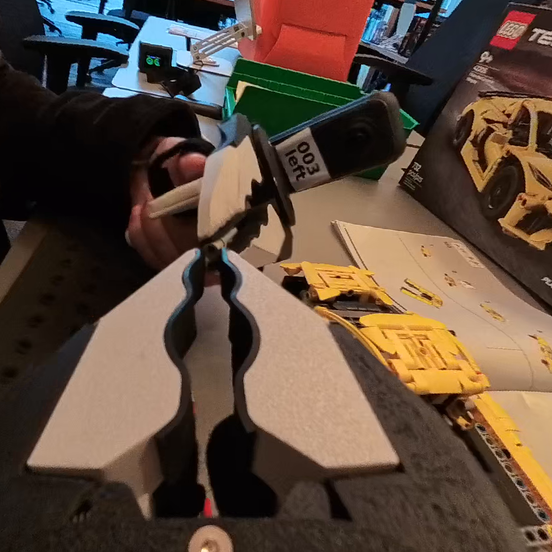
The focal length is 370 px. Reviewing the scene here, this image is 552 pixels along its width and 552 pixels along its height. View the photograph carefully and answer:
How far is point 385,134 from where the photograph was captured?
0.253 meters

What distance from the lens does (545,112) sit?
51.9 centimetres

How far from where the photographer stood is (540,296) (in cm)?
50.8

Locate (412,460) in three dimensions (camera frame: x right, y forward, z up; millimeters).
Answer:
(22, 68, -32)

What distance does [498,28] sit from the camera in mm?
579

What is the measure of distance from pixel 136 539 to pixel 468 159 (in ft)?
2.134

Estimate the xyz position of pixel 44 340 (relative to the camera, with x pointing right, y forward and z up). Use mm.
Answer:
(-145, 210, -40)

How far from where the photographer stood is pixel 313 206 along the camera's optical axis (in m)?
0.541

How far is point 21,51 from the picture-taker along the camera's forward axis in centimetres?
91.3

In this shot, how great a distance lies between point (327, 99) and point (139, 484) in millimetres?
827

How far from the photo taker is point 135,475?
0.062m

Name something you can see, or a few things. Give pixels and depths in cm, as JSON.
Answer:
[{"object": "yellow lego chassis", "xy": [418, 353], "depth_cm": 24.9}, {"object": "open instruction booklet", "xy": [471, 309], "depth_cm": 41.7}]

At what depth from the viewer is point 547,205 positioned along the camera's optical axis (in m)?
0.507
